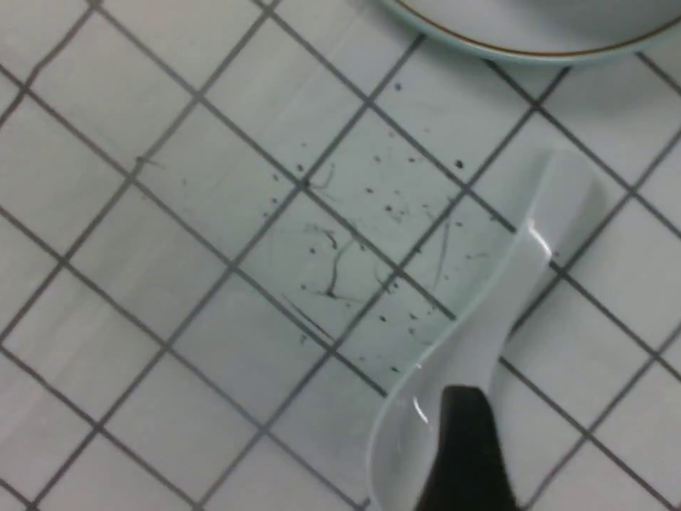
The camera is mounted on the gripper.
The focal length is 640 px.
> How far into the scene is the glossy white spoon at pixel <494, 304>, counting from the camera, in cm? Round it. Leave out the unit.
24
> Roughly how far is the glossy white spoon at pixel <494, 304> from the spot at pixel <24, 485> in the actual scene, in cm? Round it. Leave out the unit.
19
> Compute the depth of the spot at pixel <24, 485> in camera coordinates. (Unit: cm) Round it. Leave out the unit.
25
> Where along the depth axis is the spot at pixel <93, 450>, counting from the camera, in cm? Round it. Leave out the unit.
25
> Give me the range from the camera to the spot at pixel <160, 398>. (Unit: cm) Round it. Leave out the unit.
25
